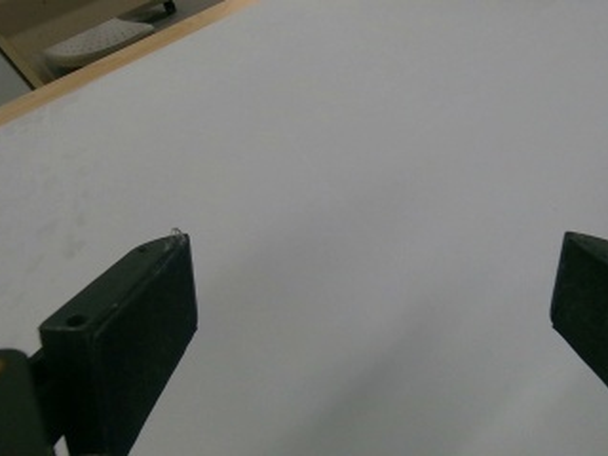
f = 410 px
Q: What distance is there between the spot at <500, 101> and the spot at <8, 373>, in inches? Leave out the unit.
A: 9.9
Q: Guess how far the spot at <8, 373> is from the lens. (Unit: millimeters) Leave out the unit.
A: 63
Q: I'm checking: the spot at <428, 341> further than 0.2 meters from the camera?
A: Nope
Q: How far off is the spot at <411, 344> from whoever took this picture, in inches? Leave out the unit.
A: 6.3
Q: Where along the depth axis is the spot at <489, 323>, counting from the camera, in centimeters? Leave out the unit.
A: 15.8
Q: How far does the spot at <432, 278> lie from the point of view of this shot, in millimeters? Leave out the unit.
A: 176
